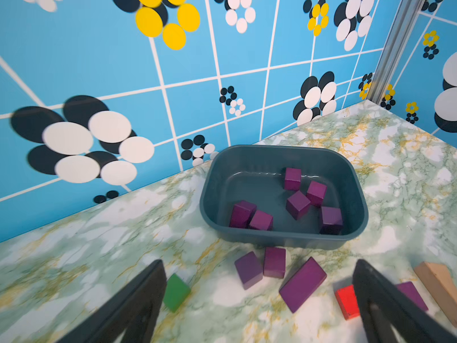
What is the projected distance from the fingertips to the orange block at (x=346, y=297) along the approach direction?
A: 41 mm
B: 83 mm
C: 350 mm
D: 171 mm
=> B
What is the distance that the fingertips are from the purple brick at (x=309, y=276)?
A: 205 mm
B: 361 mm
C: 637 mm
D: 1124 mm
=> A
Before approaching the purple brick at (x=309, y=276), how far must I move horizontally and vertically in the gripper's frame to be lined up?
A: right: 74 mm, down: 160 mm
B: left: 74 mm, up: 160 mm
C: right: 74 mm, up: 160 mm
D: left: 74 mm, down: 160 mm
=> A
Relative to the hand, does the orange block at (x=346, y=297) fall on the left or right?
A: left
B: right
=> B
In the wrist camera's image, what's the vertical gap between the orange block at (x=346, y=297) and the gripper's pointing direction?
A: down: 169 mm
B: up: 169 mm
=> A
